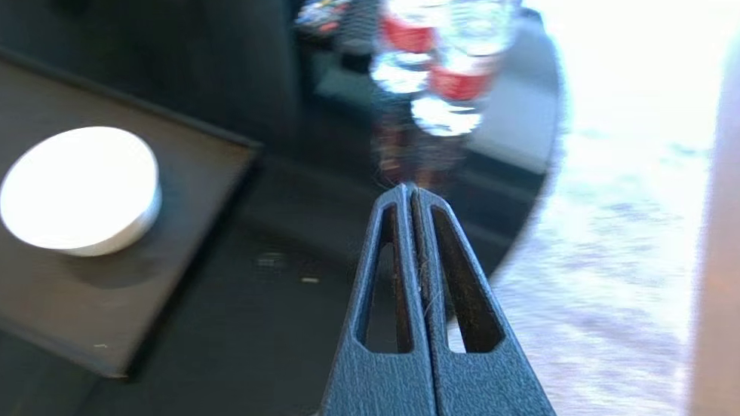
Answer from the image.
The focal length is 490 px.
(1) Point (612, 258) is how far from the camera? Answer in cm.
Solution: 92.4
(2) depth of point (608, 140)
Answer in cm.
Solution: 105.9
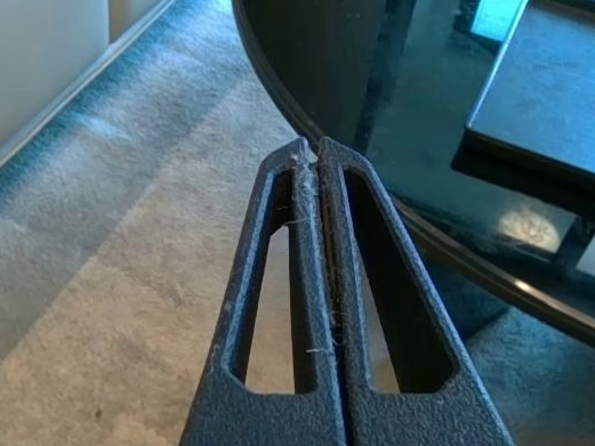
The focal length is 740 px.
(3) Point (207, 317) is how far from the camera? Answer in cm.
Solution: 95.1
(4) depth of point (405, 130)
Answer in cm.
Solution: 57.4
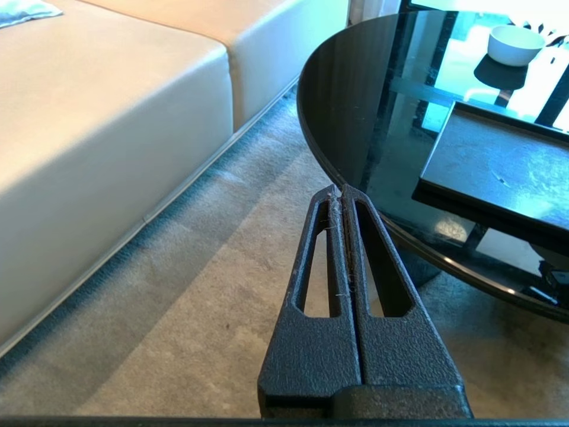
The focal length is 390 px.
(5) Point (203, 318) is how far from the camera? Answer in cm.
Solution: 88.2
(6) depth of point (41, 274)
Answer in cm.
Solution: 68.5
